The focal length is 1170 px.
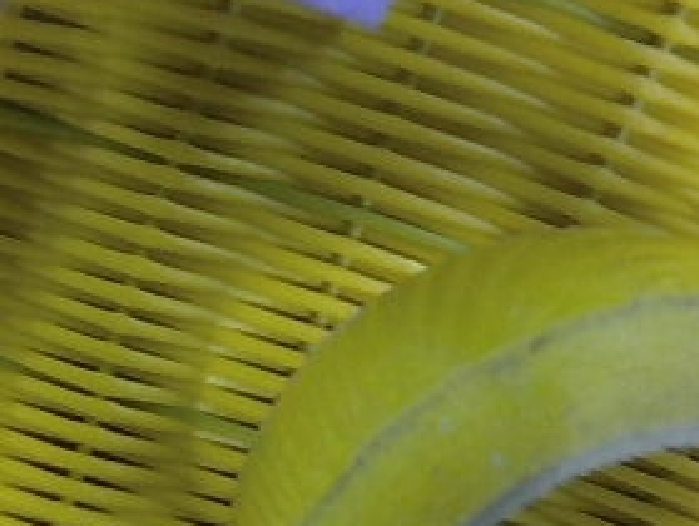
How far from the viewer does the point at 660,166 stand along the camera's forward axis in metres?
0.20

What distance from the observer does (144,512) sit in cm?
21.6

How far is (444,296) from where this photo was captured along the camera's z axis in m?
0.16

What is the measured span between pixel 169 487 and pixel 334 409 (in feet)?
0.25

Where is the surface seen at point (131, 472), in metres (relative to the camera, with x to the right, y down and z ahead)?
(-0.040, 0.039, 0.213)

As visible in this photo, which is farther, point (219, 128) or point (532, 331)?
point (219, 128)

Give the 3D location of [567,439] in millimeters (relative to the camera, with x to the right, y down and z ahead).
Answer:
(24, 19, 132)

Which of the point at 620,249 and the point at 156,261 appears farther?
the point at 156,261

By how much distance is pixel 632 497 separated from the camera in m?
0.22

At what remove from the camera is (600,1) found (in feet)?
0.65

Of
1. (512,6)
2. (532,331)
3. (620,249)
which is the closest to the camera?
(532,331)

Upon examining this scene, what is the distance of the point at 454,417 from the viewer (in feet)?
0.43

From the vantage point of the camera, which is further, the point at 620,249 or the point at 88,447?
the point at 88,447

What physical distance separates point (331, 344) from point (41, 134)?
0.217ft

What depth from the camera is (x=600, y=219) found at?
0.676ft

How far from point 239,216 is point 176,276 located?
0.051 feet

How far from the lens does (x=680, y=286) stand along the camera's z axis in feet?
0.45

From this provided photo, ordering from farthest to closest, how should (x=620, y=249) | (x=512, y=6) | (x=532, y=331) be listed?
(x=512, y=6)
(x=620, y=249)
(x=532, y=331)

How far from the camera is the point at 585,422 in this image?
5.20 inches

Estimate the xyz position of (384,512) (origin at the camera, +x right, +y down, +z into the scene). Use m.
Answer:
(0.004, 0.028, 0.134)

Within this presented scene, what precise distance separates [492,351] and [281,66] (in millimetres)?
81
